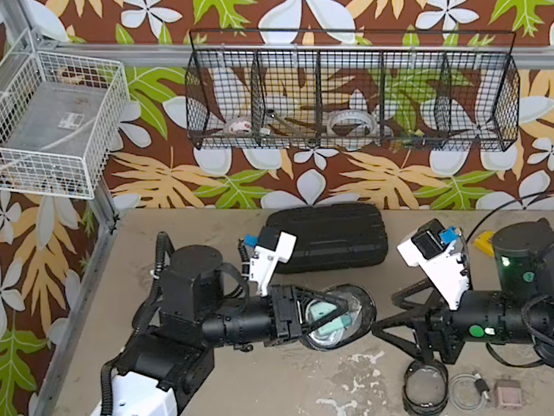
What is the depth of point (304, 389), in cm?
96.4
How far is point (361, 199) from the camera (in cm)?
124.8
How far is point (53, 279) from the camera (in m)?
1.050
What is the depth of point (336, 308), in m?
0.678
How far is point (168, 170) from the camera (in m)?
1.181
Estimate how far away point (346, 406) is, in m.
0.939
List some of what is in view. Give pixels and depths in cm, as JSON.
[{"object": "white wire basket", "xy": [50, 124], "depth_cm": 87.0}]
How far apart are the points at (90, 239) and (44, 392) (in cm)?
35.9
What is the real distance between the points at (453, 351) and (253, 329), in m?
0.233
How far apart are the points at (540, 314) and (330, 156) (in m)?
0.720
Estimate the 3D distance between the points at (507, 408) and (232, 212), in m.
0.732
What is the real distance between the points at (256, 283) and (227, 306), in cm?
5.5
